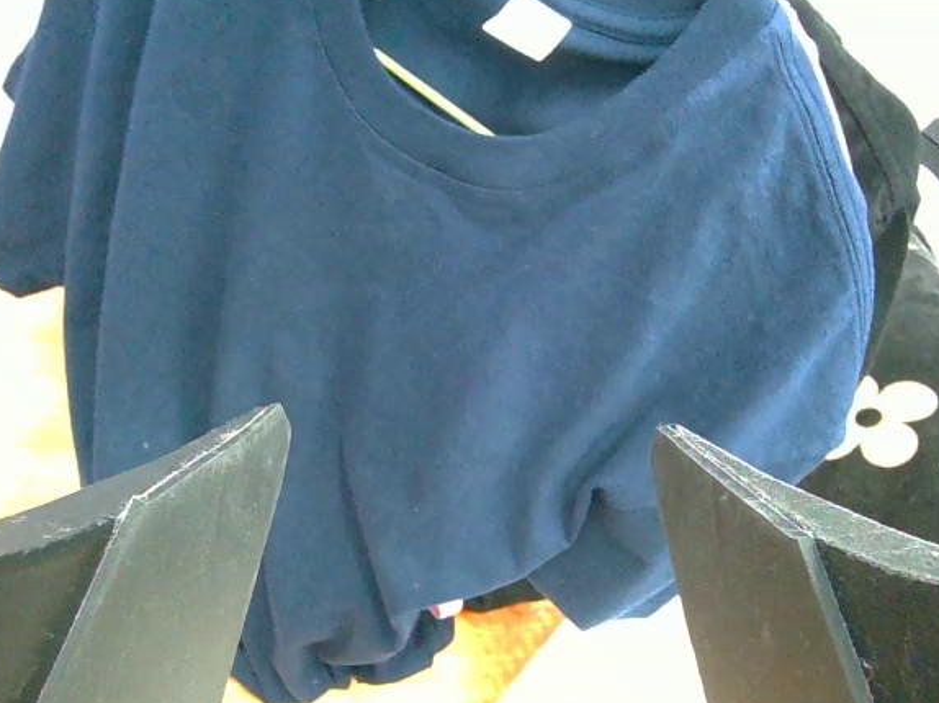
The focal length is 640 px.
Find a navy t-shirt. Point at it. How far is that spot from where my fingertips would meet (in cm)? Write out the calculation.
Where the fingertips would meet: at (466, 429), depth ≈ 14.9 cm
Navy t-shirt: at (476, 314), depth ≈ 27.8 cm
Forward = object depth - fingertip depth = 27.8 - 14.9 = 12.9 cm
Right of the fingertips ≈ 0.4 cm
Down from the fingertips ≈ -3.4 cm
Total distance = √(forward² + right² + down²) = √(12.9² + 0.4² + (-3.4)²) = 13.3 cm
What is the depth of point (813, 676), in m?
0.08
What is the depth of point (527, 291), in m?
0.27
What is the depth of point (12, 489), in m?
0.43
